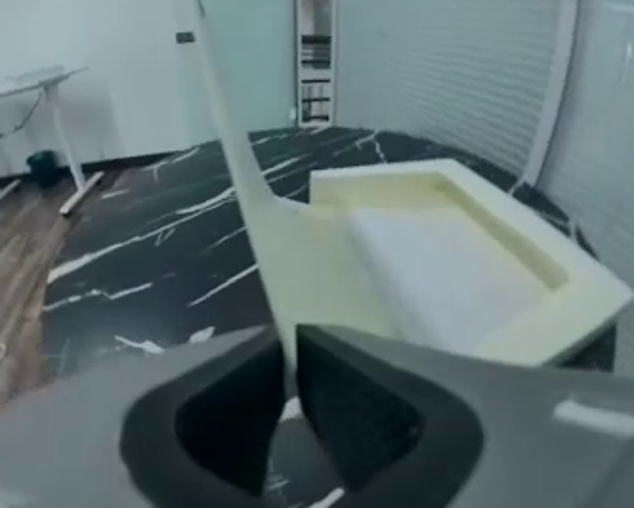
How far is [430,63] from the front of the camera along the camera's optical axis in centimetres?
65.6

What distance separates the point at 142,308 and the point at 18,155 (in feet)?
9.058

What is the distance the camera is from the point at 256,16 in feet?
4.822

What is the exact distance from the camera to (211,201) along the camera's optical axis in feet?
1.309

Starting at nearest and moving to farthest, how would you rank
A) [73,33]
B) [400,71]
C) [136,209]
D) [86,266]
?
[86,266]
[136,209]
[400,71]
[73,33]

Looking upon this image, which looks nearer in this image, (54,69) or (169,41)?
(54,69)

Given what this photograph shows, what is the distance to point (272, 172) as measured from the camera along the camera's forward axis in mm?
498

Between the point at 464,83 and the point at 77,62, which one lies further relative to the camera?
the point at 77,62

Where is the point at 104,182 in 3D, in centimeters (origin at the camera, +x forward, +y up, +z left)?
(170.9, 46.1, 154.0)

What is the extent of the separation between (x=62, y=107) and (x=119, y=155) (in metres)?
0.597

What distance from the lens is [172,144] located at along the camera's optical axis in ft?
6.346

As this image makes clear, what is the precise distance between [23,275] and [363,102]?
184.1 centimetres

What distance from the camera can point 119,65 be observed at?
4.704ft

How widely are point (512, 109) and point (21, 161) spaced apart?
3106 mm

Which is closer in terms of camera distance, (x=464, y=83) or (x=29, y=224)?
(x=464, y=83)

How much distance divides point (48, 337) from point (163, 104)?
208.0 cm

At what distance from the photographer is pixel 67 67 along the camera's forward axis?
130.7cm

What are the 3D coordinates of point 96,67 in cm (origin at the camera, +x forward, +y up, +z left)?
(138.4, 125.0, 154.5)

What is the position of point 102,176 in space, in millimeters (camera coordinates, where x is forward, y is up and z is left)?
(1739, 515, 1596)

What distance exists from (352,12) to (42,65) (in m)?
2.194

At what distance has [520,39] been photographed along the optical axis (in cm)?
40.9

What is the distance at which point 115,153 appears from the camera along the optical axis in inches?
72.34

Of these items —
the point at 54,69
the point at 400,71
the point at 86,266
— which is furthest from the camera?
the point at 54,69
